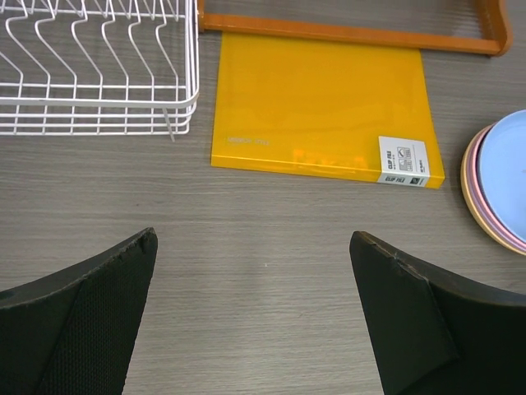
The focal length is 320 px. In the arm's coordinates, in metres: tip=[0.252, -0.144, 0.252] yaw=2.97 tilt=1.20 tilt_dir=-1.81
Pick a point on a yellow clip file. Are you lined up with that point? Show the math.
Yellow clip file: pixel (320, 107)
Where the gripper would land if lowered vertically: (225, 278)
Error right in the image ≈ 0.120 m
Error up in the image ≈ 0.225 m
Image right, in the arm's axes = (cos(yaw), sin(yaw)) = (cos(2.97), sin(2.97)) = (-0.985, 0.171)
Image up, in the arm's axes = (-sin(yaw), cos(yaw)) = (-0.171, -0.985)
Move = error right · image right + error up · image up = 0.120 · (-0.985, 0.171) + 0.225 · (-0.171, -0.985) = (-0.157, -0.201) m
Target = tip + move = (0.252, -0.144) + (-0.157, -0.201) = (0.095, -0.345) m
Length of the move = √((-0.157)² + (-0.201)²) = 0.255 m
Lined up (within 0.02 m)? 0.255 ≥ 0.02, so no
